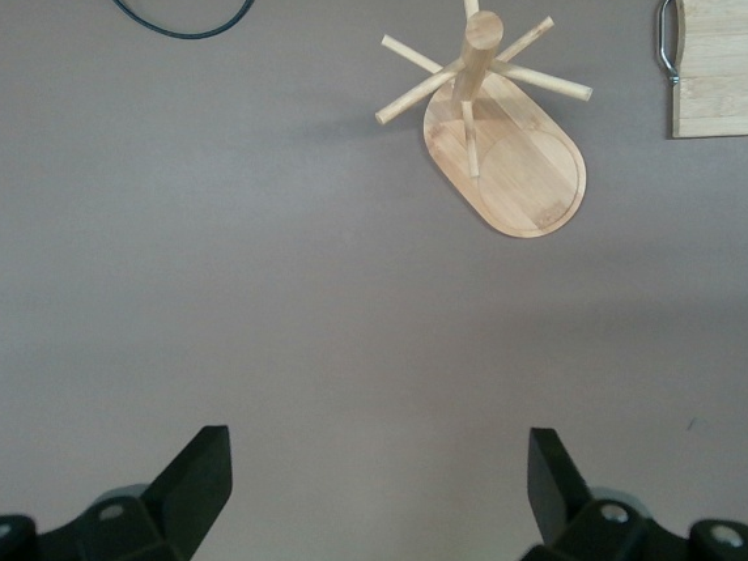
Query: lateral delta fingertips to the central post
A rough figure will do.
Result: right 56 millimetres
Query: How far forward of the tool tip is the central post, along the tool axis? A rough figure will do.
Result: about 175 millimetres
